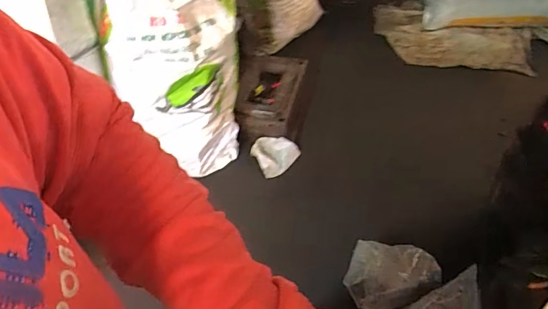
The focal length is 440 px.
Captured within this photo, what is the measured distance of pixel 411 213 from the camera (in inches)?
74.53

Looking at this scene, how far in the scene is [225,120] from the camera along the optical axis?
153.3 centimetres

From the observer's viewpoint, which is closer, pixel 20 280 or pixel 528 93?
pixel 20 280

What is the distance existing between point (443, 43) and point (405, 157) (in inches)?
24.91

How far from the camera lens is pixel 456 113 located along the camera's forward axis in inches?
80.31

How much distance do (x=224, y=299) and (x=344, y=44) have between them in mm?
2319

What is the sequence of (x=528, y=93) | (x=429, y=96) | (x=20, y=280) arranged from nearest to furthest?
(x=20, y=280) → (x=528, y=93) → (x=429, y=96)

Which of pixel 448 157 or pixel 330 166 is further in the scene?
pixel 330 166

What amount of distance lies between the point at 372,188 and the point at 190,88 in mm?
1092

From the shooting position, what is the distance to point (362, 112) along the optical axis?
2300mm

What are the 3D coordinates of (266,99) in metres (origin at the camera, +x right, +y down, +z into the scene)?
(-0.030, -0.215, 1.707)

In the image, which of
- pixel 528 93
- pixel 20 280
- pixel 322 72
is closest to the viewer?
pixel 20 280

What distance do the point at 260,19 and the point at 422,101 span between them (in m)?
0.883

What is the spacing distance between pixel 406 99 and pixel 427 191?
0.526 m

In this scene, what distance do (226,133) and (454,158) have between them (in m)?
1.040

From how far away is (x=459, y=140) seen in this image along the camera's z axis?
1957 millimetres

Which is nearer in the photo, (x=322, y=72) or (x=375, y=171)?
(x=375, y=171)

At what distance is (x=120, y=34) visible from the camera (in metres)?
1.166

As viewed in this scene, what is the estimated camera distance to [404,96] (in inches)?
87.64

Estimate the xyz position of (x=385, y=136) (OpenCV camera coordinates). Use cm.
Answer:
(55.5, -8.8, 218.0)

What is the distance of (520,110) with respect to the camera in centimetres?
188.1

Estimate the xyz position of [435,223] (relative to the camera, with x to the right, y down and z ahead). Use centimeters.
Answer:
(66.4, 28.2, 181.0)

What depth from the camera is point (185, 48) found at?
1228 millimetres
